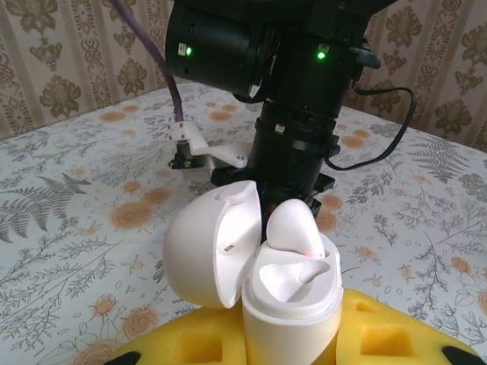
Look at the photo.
If the robot pushed the lid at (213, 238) sideways toward the earbud at (293, 231), would it push to the right or left, as seen by the camera?
Answer: Right
If this image had been mistakenly mirrored left-to-right, on which side of the lid would the earbud at (293, 231) appear, right or left?
Answer: Left
